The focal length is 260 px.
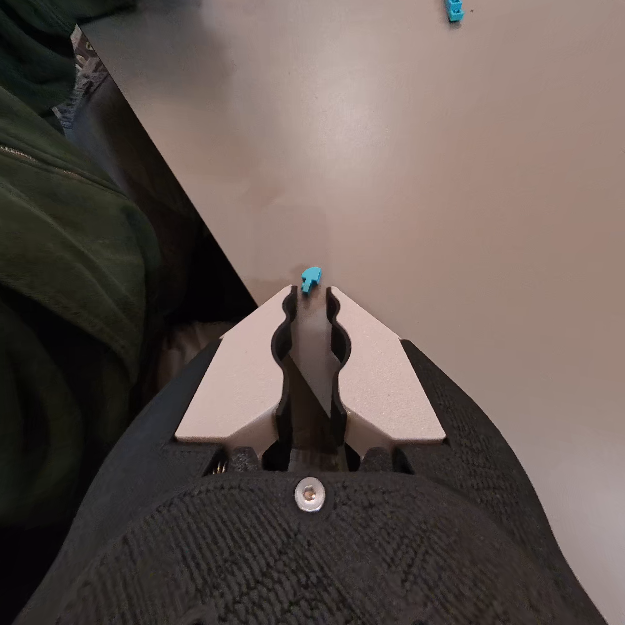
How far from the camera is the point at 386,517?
4.7cm

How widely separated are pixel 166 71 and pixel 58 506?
30.6cm

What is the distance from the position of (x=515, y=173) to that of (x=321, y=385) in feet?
0.574

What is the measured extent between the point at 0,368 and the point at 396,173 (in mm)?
234

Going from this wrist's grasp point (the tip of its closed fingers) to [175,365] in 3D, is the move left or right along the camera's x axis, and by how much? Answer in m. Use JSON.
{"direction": "left", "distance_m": 0.134}

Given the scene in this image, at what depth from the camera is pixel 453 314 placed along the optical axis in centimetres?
14.7

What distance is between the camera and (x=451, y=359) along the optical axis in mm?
142

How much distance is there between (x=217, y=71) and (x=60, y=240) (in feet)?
0.561

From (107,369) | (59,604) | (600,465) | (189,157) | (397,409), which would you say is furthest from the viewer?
(189,157)

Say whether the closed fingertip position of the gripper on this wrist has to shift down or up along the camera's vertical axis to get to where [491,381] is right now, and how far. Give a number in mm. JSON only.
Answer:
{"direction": "down", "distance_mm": 50}

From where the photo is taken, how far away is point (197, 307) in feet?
1.021

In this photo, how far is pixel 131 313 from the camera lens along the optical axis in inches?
7.27

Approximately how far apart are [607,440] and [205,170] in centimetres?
27.7

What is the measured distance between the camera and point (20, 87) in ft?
0.793

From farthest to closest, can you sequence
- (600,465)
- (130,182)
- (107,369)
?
(130,182) > (107,369) > (600,465)

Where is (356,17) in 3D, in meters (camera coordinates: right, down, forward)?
(0.034, -0.227, 0.202)

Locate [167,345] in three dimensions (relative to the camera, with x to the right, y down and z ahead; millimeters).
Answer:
(-150, 34, 271)

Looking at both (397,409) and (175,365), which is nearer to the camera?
(397,409)

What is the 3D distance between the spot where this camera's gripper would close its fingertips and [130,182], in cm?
29.5

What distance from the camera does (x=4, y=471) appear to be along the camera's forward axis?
0.119 meters

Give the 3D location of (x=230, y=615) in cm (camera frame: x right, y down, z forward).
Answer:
(-1.2, 4.3, 3.7)

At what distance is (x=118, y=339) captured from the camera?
0.162m

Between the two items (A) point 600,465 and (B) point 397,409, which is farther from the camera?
(A) point 600,465

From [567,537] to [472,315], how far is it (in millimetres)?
108

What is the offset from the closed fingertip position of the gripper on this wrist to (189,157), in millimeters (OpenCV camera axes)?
(-88, -98, 35)

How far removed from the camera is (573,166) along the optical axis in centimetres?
15.9

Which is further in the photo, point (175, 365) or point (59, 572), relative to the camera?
point (175, 365)
